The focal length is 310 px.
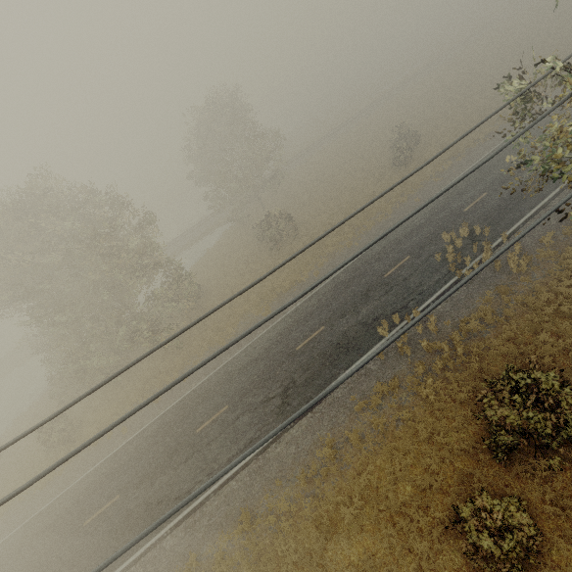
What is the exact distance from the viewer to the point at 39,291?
21.4 metres

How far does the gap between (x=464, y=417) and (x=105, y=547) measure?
1801 cm

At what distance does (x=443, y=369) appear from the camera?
1429 centimetres

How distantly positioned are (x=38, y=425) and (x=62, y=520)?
63.7ft

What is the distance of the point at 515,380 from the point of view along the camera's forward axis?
1003 centimetres

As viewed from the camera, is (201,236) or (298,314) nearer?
(298,314)

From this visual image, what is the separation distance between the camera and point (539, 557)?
29.2 ft

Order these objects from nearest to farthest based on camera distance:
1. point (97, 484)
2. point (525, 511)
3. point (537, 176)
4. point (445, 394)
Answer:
point (525, 511), point (445, 394), point (97, 484), point (537, 176)

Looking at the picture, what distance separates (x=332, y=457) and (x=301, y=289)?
12781 millimetres

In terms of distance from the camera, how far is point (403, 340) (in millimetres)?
16131

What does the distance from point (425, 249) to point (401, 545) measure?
51.5 feet

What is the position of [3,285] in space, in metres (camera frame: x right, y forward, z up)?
(-17.68, 19.89, 0.05)

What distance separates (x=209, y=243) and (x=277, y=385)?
2873 cm

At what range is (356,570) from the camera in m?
10.6

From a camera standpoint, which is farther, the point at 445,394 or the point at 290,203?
the point at 290,203

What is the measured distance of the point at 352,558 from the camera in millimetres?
11093

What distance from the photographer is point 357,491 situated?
1224 centimetres

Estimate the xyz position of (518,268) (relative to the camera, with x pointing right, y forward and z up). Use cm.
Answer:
(1191, 1585, 89)

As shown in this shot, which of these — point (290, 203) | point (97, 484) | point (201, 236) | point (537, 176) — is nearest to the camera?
point (97, 484)

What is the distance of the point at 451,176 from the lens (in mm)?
25712

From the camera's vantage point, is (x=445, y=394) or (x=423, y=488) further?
(x=445, y=394)
